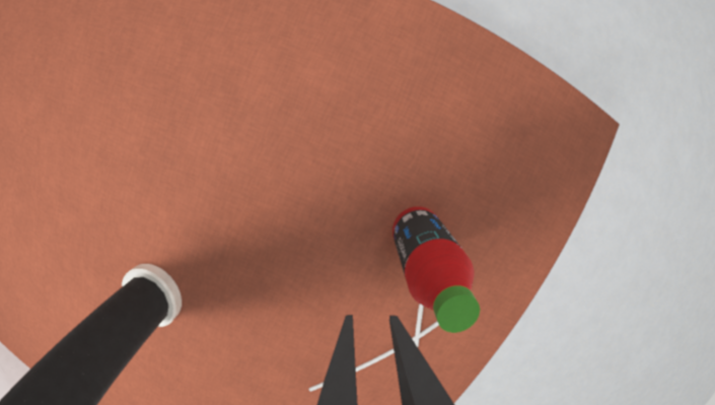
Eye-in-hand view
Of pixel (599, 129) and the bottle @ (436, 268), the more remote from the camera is pixel (599, 129).
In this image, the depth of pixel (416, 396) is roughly 102 mm.
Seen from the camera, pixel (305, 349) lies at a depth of 421 mm.
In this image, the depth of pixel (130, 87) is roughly 336 mm.
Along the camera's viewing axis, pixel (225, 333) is 416 mm out.
